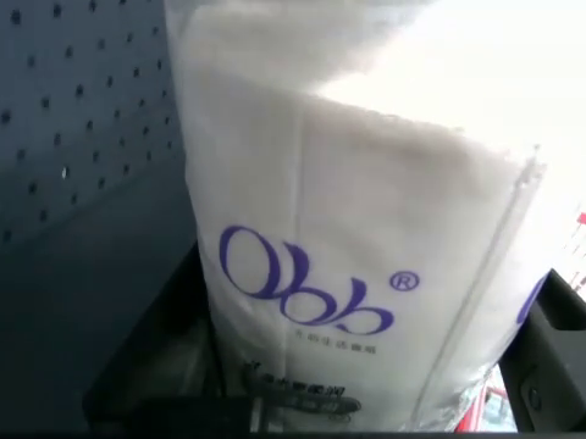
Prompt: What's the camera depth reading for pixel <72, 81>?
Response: 27.9 cm.

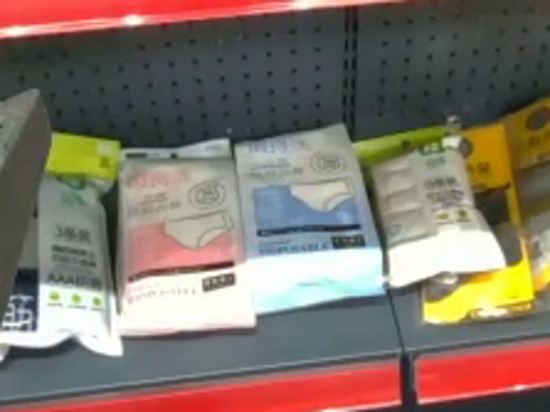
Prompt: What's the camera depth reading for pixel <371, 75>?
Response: 80.3 cm.

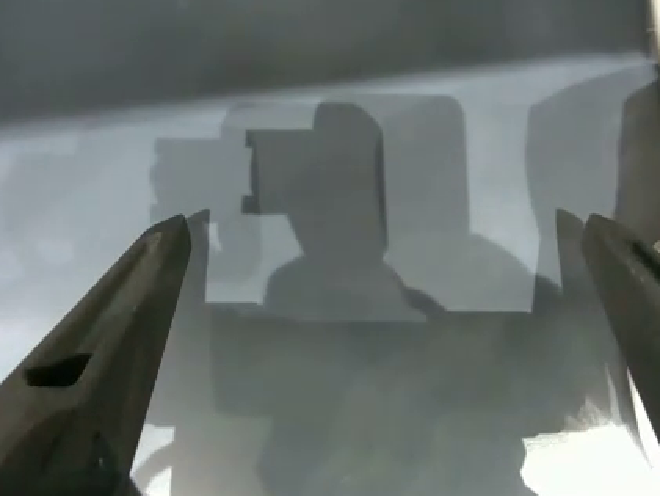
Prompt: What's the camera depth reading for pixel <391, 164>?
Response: 14.8 cm.

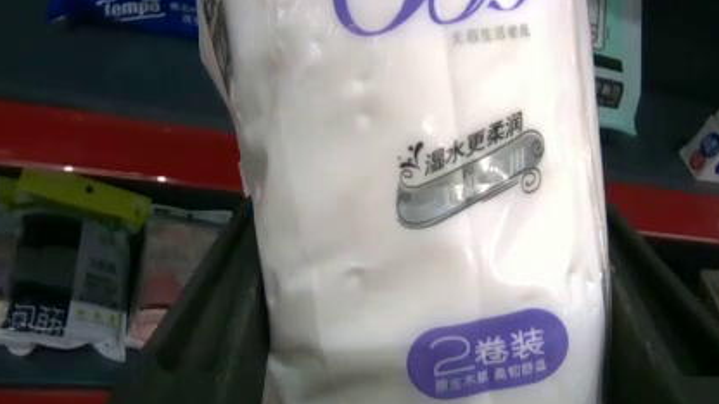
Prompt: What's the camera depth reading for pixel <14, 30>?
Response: 37.9 cm.

